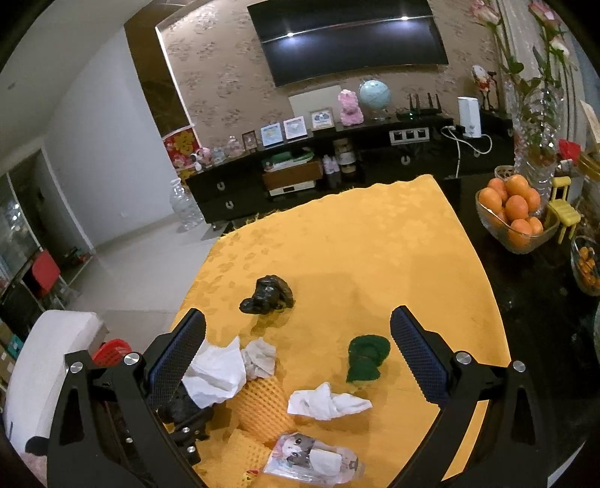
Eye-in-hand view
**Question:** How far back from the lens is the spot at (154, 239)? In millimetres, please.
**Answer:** Looks like 1934 millimetres.

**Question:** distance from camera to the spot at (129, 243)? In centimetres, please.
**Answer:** Roughly 217.5 centimetres.

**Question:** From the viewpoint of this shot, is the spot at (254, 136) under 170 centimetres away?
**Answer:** Yes.

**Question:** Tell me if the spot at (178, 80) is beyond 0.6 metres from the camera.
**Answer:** Yes.

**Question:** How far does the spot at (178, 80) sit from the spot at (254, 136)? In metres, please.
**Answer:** Looks like 0.953 metres.

